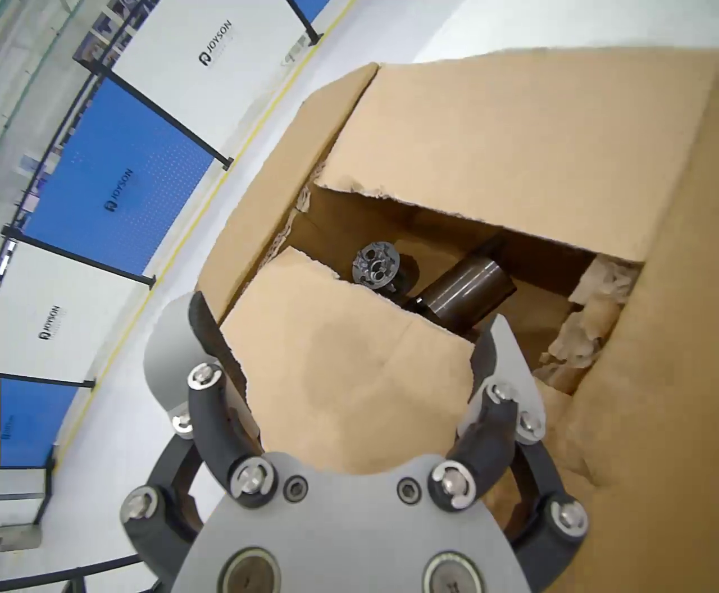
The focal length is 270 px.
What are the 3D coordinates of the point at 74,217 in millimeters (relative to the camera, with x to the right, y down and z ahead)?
(-2256, -701, 2065)

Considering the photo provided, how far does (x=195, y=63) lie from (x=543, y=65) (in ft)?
9.495

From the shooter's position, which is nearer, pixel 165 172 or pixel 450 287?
pixel 450 287

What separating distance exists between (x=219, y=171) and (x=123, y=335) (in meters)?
1.934

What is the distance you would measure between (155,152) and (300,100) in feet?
4.262

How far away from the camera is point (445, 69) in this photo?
0.640 ft

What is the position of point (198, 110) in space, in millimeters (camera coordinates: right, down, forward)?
(-1278, -1626, 2191)

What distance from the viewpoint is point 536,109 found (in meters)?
0.147

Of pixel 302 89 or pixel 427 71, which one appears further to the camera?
pixel 302 89

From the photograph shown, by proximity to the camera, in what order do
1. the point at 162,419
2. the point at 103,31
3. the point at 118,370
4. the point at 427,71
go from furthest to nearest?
the point at 103,31
the point at 118,370
the point at 162,419
the point at 427,71

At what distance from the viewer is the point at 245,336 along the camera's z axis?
0.215 meters

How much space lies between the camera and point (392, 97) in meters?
0.217

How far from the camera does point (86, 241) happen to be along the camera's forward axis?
7.186 feet

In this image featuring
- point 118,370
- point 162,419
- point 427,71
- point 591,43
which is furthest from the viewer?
point 118,370

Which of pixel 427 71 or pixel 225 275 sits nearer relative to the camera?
pixel 427 71

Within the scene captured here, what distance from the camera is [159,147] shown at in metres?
2.174

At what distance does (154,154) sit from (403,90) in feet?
9.193

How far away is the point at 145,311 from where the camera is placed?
251.7cm

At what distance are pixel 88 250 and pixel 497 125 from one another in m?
3.169

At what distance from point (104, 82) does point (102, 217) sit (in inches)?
40.12

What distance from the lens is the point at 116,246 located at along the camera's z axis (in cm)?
234.4

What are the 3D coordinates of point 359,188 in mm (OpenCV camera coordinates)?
(8, -89, 211)

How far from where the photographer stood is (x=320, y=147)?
24.3cm
